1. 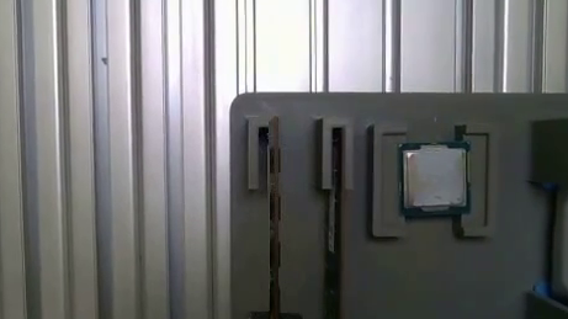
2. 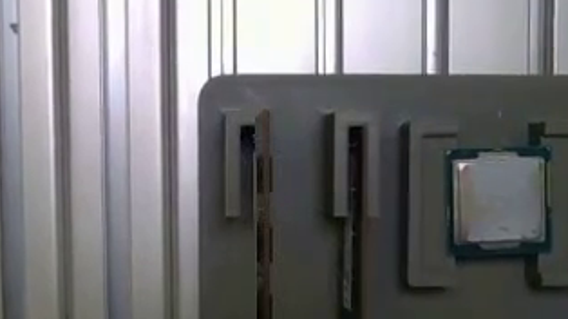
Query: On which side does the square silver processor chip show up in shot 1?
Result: Right
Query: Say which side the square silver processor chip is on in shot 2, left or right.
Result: Right
